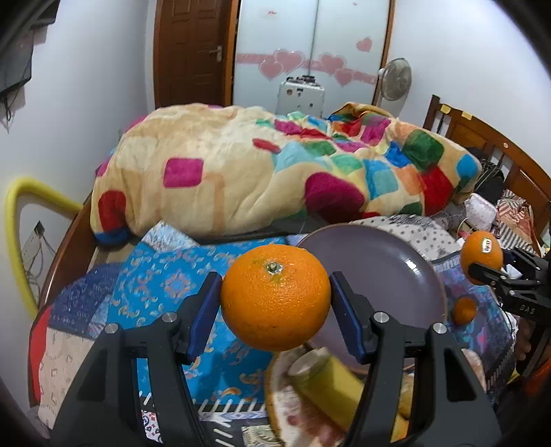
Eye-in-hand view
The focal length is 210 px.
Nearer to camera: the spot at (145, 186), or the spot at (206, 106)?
spot at (145, 186)

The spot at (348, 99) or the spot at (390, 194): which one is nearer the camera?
spot at (390, 194)

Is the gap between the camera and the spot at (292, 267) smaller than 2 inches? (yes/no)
no

